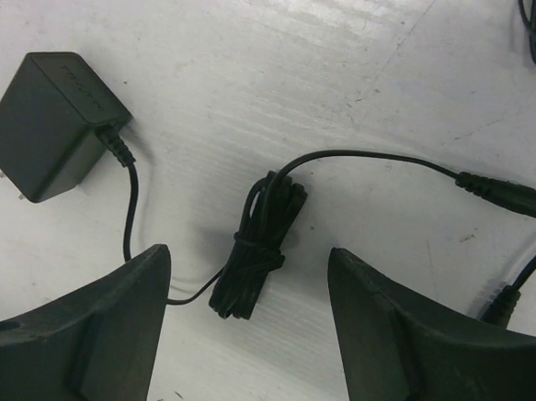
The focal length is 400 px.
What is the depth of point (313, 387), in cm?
17.8
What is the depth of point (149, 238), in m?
0.179
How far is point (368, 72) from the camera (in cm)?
12.5
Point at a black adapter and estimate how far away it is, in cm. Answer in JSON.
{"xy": [60, 107], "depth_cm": 13.9}
